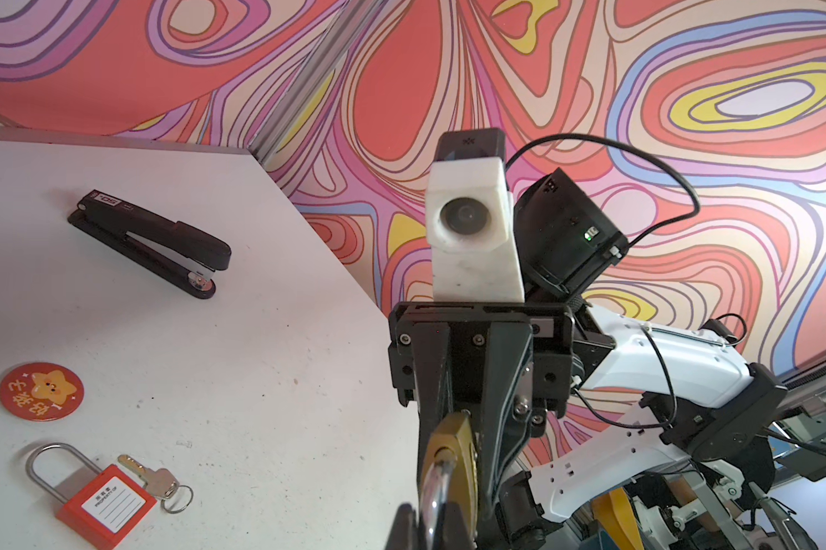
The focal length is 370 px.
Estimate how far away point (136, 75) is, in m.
0.495
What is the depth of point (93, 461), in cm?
30.3
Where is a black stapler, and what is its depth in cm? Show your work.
Location: (175, 249)
Edge pixels: (137, 262), (162, 217)
Apparent size = √((162 - 137)² + (262 - 217)²) = 51 px
Physical size ≈ 6.0 cm
Distance from the camera = focal length · physical size / apparent size = 370 · 6.0 / 51 = 43.5 cm
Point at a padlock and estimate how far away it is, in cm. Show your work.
Location: (112, 503)
Edge pixels: (36, 449), (131, 529)
Apparent size = √((131 - 36)² + (529 - 449)²) = 124 px
Physical size ≈ 9.3 cm
Distance from the camera = focal length · physical size / apparent size = 370 · 9.3 / 124 = 27.8 cm
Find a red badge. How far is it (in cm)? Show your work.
Location: (41, 390)
Edge pixels: (41, 362), (41, 420)
Apparent size = 420 - 362 = 58 px
Physical size ≈ 4.6 cm
Distance from the camera = focal length · physical size / apparent size = 370 · 4.6 / 58 = 29.3 cm
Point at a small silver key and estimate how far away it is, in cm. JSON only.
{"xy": [160, 482], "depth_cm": 32.9}
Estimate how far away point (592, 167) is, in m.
0.678
